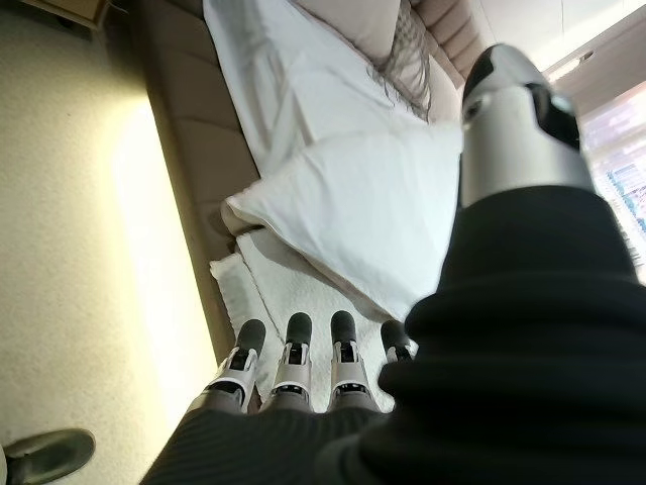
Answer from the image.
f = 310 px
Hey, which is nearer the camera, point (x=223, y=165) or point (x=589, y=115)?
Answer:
point (x=223, y=165)
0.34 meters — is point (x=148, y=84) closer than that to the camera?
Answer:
no
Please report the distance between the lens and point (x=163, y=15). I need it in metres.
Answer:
0.74 meters
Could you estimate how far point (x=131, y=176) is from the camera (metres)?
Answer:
0.73 meters
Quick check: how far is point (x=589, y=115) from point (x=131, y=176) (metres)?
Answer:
2.96 meters
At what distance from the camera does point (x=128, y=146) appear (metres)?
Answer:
0.75 meters
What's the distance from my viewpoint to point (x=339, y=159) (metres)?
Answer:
0.55 meters
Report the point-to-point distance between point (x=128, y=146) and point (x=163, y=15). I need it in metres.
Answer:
0.32 meters
